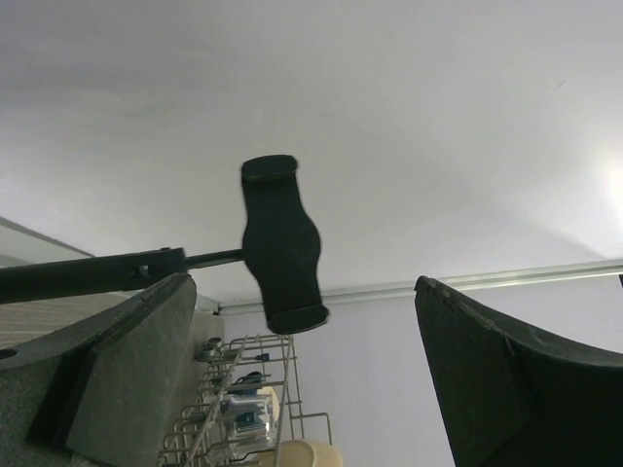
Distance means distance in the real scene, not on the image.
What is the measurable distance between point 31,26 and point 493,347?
7.54 inches

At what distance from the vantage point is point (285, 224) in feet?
0.563

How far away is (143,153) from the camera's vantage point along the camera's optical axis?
0.231 meters

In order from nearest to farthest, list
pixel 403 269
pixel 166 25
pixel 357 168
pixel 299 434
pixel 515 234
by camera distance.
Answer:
pixel 166 25, pixel 357 168, pixel 515 234, pixel 403 269, pixel 299 434

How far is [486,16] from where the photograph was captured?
16.0cm

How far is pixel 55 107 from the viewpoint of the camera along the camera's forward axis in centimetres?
18.4

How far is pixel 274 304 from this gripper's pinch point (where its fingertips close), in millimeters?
24

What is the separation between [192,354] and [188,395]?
7.0 centimetres

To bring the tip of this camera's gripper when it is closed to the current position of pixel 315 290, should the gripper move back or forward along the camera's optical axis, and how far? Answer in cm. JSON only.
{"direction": "forward", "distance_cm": 2.0}

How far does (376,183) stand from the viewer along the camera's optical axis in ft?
0.997

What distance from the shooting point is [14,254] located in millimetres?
277

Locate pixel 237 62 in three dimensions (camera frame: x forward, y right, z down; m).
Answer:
(0.173, -0.034, -0.079)

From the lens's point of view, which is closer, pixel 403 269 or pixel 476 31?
pixel 476 31

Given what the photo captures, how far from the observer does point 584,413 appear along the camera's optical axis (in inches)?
2.37

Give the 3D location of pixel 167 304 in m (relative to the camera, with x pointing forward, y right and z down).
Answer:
(0.120, -0.046, 0.022)

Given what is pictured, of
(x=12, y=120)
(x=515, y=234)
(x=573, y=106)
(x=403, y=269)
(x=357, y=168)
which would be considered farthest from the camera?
(x=403, y=269)

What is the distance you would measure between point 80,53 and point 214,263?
0.107 meters

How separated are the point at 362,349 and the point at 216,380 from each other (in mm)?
429

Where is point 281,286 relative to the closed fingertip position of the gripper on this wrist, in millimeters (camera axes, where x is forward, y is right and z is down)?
(18, -10, 4)

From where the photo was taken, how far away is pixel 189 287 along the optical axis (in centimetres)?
14.2

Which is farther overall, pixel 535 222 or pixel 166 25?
pixel 535 222

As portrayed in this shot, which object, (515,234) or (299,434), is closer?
(515,234)

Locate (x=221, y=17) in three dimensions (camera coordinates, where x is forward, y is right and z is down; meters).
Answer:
(0.151, -0.036, -0.087)

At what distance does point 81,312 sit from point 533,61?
15.16 inches

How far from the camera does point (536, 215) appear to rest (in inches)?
16.81

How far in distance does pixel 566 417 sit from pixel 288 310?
0.376 feet

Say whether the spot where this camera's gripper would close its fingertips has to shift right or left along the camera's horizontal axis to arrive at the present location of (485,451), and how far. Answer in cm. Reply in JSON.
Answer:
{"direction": "right", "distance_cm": 4.5}
